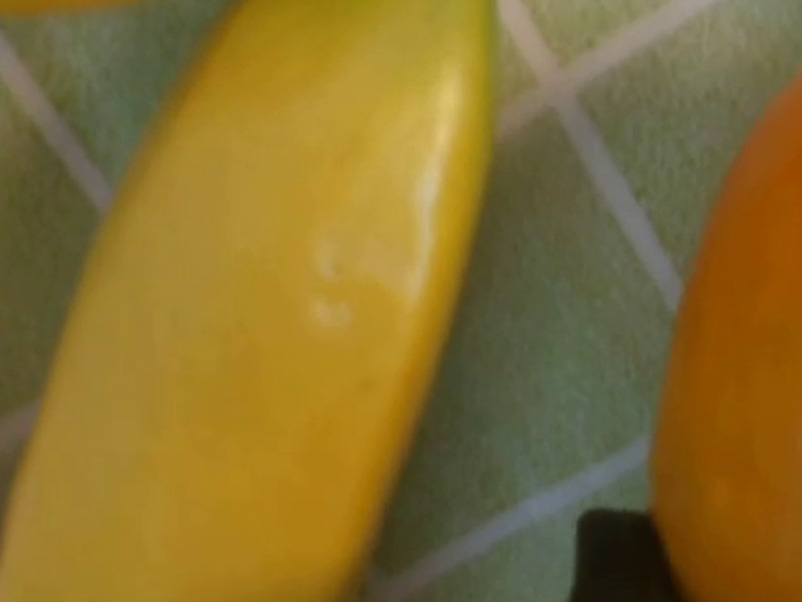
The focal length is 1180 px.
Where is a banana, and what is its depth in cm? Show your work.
Location: (258, 327)
Opposite edges: (74, 308), (417, 415)
Size in the image = √((417 - 74)² + (415 - 308)²) = 359 px
True size ≈ 3.1 cm
Distance = focal length · true size / size in the image = 1180 · 3.1 / 359 = 10.2 cm
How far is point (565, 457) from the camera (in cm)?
13.2
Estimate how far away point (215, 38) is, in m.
0.101
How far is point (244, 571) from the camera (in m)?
0.105
